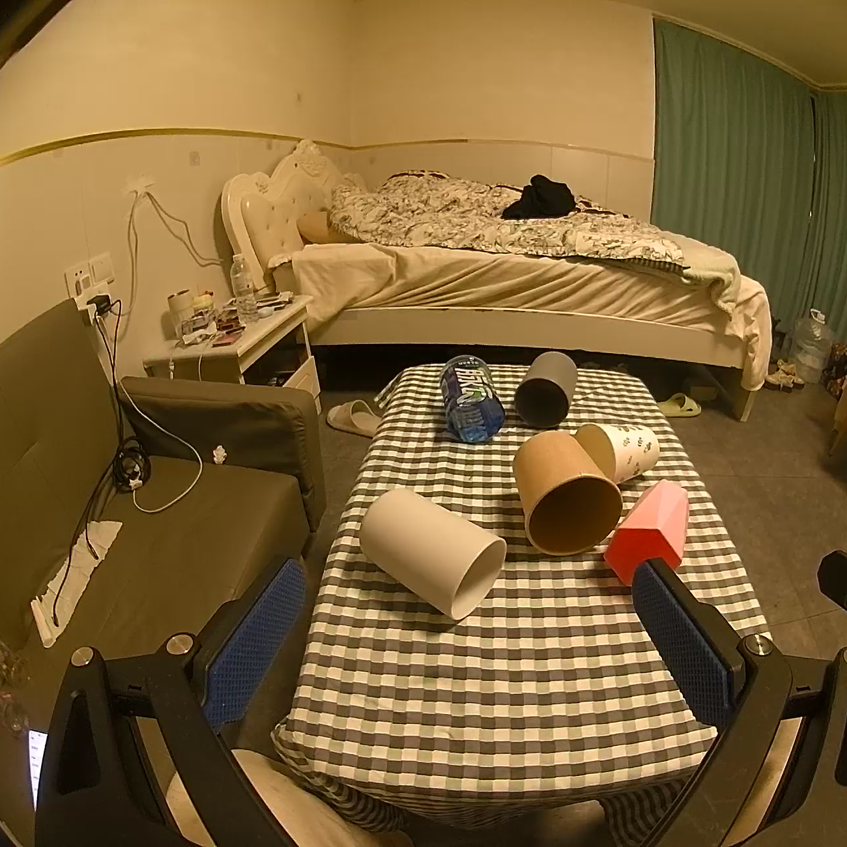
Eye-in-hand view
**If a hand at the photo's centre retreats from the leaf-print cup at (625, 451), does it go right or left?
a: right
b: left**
b

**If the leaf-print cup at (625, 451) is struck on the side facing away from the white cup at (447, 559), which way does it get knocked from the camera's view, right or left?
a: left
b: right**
a

